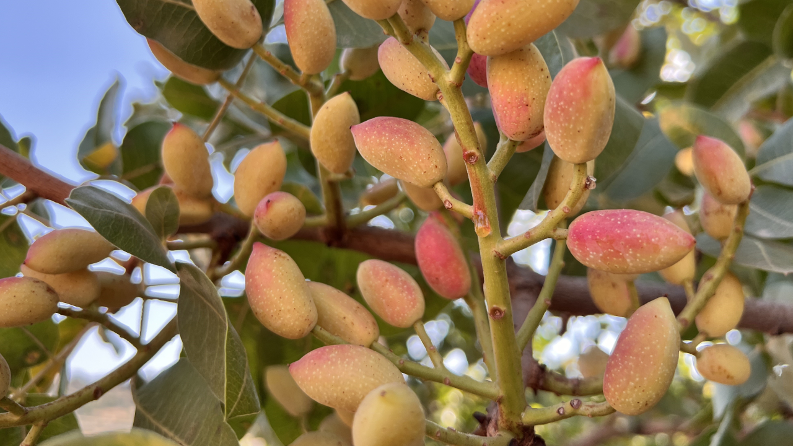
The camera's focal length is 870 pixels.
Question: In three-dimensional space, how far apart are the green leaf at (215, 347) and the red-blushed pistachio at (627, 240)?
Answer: 9.0 cm

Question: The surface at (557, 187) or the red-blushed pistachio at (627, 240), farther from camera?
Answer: the surface at (557, 187)

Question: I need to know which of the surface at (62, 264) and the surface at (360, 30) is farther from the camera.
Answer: the surface at (360, 30)

